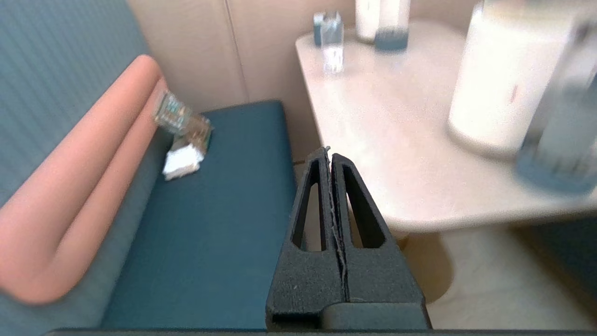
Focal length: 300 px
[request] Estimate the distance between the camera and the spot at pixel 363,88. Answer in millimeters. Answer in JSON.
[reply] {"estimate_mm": 925}
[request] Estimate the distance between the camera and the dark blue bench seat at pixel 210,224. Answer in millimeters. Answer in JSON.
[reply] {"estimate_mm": 956}
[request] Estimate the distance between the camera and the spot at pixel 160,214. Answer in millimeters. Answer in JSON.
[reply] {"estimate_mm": 1019}
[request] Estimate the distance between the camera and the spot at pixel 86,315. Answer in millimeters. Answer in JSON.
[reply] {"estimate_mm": 697}
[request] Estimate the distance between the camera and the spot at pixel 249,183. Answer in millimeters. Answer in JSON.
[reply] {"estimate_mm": 1085}
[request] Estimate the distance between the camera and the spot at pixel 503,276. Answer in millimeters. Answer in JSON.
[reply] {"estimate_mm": 1225}
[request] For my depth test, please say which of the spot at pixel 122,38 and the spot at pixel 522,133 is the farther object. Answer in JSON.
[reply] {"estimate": "spot at pixel 122,38"}
